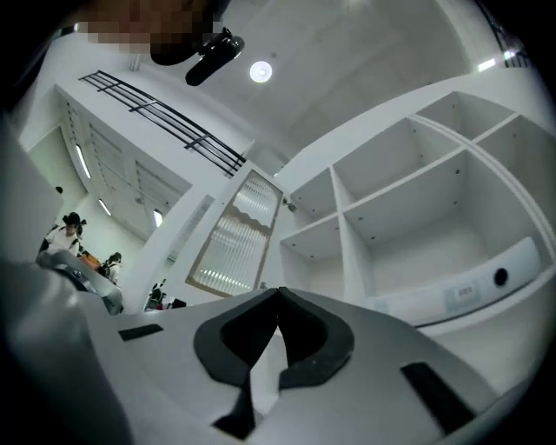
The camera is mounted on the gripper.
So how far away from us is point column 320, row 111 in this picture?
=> It's roughly 2672 millimetres from the lens.
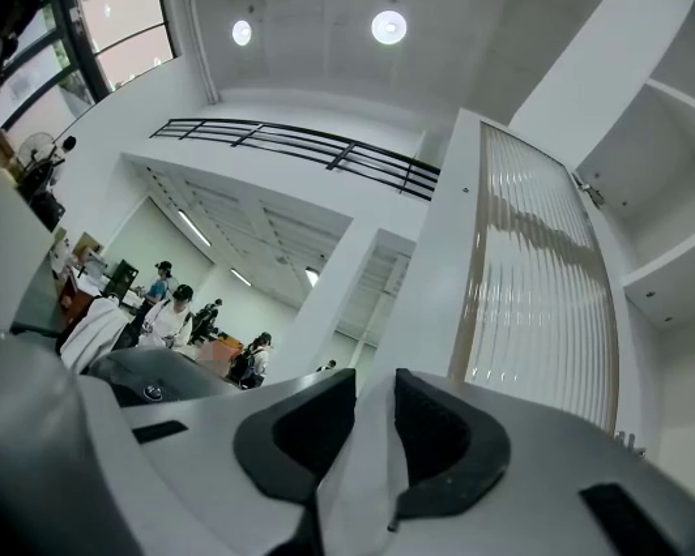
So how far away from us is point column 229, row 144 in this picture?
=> It's roughly 2434 millimetres from the lens.
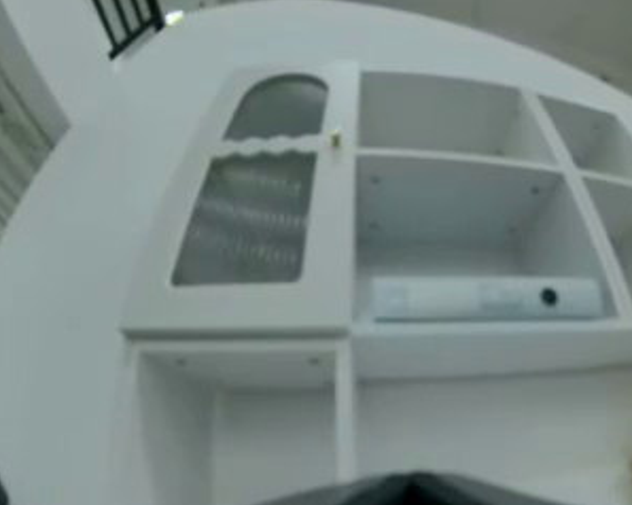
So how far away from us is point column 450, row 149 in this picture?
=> It's roughly 832 millimetres from the lens.
